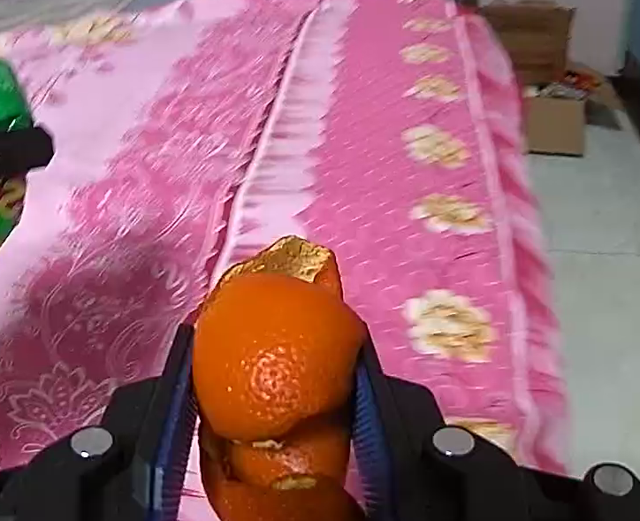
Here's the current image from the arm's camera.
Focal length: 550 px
Question: Check whether the spot at 374,259 lies at a greater depth than the spot at 632,402.
A) No
B) Yes
Answer: A)

Question: Report the depth value at the spot at 477,98.
A) 482 millimetres
B) 1038 millimetres
C) 223 millimetres
D) 104 millimetres
Answer: A)

Question: At what distance from the camera does the spot at 470,128 appear?
A) 204 millimetres
B) 440 millimetres
Answer: B)

Question: What's the distance between the spot at 528,112 and the spot at 411,517?
A) 14223 millimetres
B) 3103 millimetres
C) 6644 millimetres
D) 1450 millimetres
Answer: D)

Question: How far is the spot at 528,112 from where the picture was taken?
A) 1343 millimetres
B) 646 millimetres
C) 311 millimetres
Answer: A)

Question: Which one is more in the foreground, the spot at 240,465 or the spot at 411,517?
A) the spot at 240,465
B) the spot at 411,517
Answer: B)

